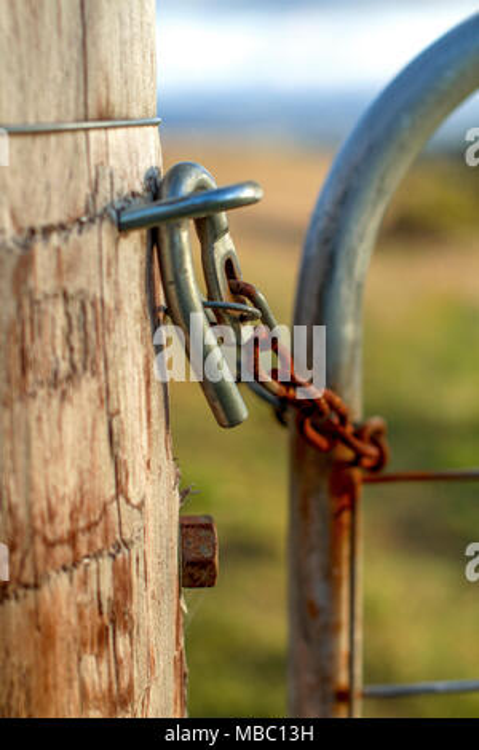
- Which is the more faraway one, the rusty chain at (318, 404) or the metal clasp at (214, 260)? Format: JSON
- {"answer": "rusty chain"}
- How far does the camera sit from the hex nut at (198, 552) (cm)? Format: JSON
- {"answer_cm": 44}
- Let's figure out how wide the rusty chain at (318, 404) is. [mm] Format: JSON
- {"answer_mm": 20}
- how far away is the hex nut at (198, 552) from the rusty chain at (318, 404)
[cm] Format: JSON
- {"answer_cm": 9}
